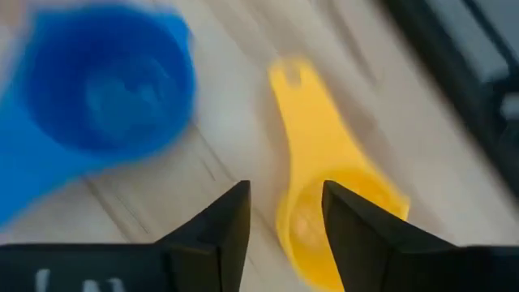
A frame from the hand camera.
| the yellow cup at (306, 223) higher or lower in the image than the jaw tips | lower |
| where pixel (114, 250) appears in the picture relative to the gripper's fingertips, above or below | below |
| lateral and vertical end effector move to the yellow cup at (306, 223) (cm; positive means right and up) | 1.8, -4.6 |
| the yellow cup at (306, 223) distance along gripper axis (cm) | 4.1 |
